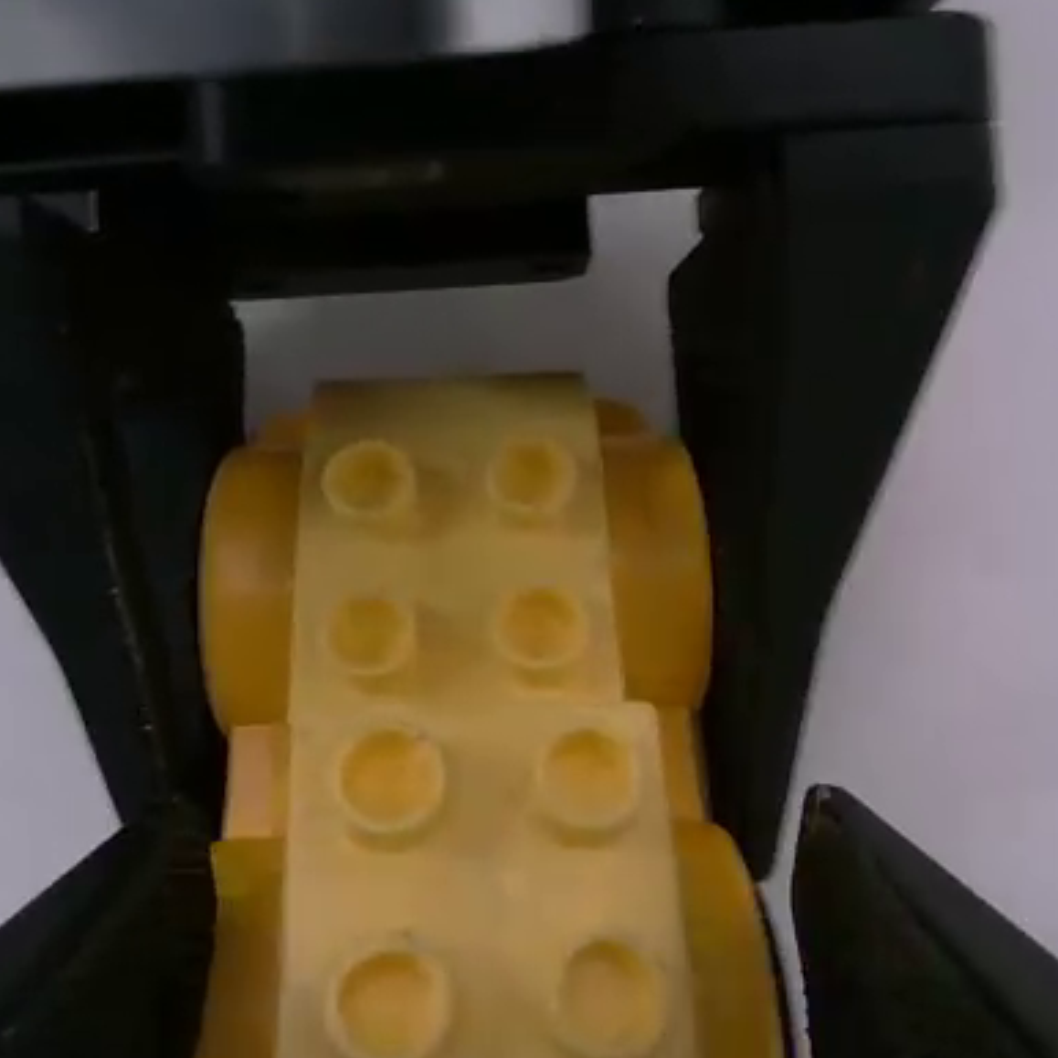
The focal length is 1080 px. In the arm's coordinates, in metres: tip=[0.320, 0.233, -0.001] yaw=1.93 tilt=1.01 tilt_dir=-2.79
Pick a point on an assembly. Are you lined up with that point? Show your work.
Assembly: pixel (478, 875)
Going straight down, the gripper lands at: (501, 853)
Error right in the picture ~ -0.001 m
Error up in the picture ~ -0.004 m
Picture right, in the arm's axes = (cos(yaw), sin(yaw)) = (cos(1.93), sin(1.93)) = (-0.352, 0.936)
Picture up, in the arm's axes = (-sin(yaw), cos(yaw)) = (-0.936, -0.352)
Move = error right * picture right + error up * picture up = -0.001 * (-0.352, 0.936) + (-0.004) * (-0.936, -0.352) = (0.004, 0.000) m
Target = tip + move = (0.320, 0.233) + (0.004, 0.000) = (0.324, 0.233) m
Distance to move = sqrt(0.004**2 + 0.000**2) = 0.004 m
Lined up (within 0.02 m)? 0.004 < 0.02, so yes
